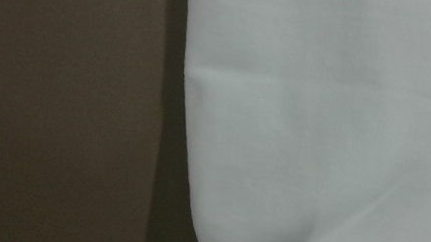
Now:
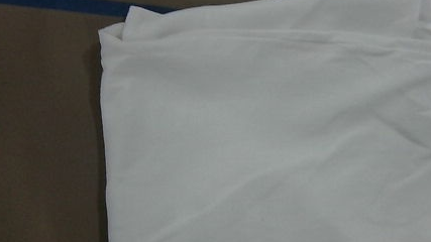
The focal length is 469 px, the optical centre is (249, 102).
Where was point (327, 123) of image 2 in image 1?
out of view
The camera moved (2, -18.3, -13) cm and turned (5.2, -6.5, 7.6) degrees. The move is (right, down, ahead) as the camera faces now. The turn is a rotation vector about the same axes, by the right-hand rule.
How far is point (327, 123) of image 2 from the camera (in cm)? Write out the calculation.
Match in image 1: out of view, so can't triangulate
Depth ≈ 32.3 cm
